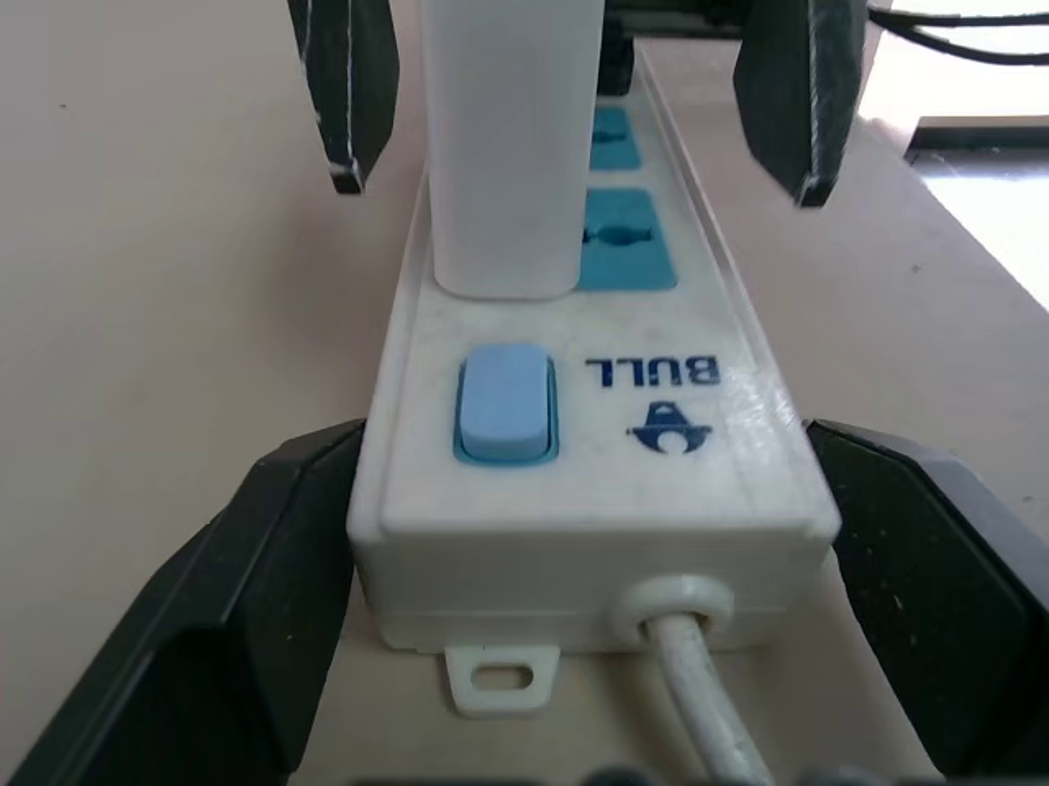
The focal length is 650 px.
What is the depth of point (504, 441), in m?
0.081
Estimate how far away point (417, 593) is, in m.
0.085
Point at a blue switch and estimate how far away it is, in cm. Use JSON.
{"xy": [504, 403], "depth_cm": 8.5}
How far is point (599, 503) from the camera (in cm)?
7.8
